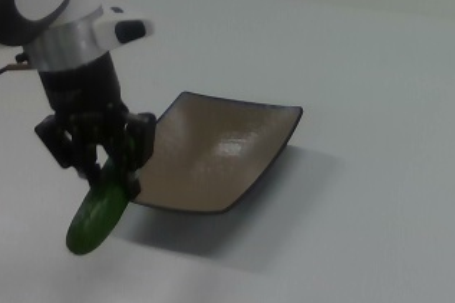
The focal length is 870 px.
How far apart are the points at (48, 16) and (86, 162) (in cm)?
23.1
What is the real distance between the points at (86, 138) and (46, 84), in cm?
8.3
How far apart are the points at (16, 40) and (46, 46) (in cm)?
8.1
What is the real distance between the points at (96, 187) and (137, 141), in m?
0.097
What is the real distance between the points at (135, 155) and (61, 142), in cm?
9.5
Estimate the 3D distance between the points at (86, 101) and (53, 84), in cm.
3.7
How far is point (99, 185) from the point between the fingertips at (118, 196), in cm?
2.4
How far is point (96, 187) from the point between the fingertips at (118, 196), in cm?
2.6
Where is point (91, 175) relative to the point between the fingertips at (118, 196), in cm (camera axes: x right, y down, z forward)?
-2.6, -2.5, -1.6
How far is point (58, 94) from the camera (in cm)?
90.7
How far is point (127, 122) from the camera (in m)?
0.943
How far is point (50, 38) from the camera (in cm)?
87.1
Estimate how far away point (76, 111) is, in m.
0.912
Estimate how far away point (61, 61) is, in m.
0.882
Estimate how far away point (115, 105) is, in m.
0.935
